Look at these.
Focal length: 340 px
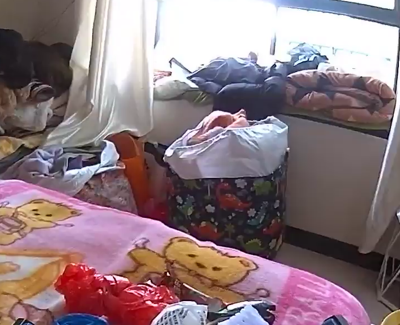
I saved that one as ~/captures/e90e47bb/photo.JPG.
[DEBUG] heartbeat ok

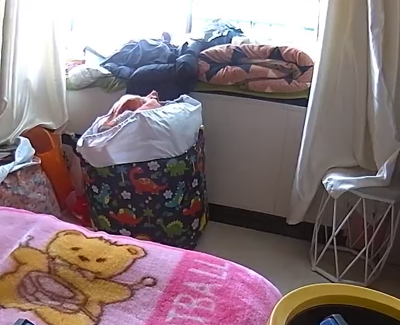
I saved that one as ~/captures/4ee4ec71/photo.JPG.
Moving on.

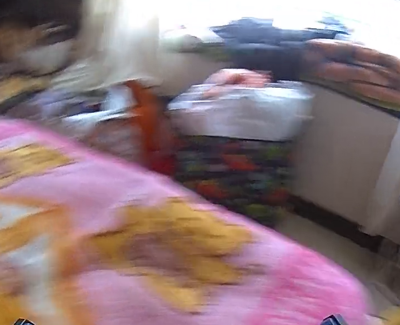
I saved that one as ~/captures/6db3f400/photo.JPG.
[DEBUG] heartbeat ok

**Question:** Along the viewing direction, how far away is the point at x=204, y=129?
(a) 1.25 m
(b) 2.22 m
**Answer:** (a) 1.25 m

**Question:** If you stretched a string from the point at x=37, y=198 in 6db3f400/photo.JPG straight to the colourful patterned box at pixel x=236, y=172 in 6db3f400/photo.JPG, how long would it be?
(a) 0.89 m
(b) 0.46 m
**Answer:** (a) 0.89 m

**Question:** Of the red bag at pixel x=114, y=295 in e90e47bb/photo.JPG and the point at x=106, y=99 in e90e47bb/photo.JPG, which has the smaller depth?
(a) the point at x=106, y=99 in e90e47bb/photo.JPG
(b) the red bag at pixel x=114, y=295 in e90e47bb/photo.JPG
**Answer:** (b) the red bag at pixel x=114, y=295 in e90e47bb/photo.JPG

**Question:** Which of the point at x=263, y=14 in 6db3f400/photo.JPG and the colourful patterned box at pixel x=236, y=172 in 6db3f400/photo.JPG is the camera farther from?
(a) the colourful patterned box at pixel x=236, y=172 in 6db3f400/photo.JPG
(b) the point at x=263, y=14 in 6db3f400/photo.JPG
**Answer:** (b) the point at x=263, y=14 in 6db3f400/photo.JPG

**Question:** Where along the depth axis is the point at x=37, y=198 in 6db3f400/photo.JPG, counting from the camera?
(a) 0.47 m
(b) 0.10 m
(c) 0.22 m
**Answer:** (a) 0.47 m

